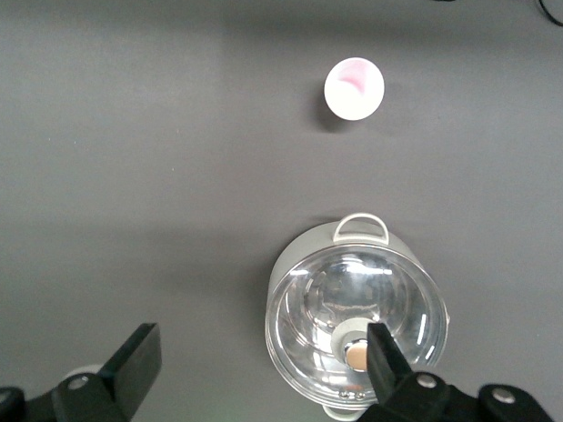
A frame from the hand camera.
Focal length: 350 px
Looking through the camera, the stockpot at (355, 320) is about 42.7 cm away.
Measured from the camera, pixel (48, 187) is 58.0 cm away.
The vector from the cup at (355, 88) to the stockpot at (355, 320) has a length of 33.1 cm.
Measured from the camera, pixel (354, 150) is 55.0 cm away.
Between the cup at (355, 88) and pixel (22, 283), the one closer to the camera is the cup at (355, 88).
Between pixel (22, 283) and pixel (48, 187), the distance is 18.6 cm.
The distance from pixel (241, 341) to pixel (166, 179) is 31.0 cm.
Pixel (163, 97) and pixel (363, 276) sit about 42.0 cm from each other.
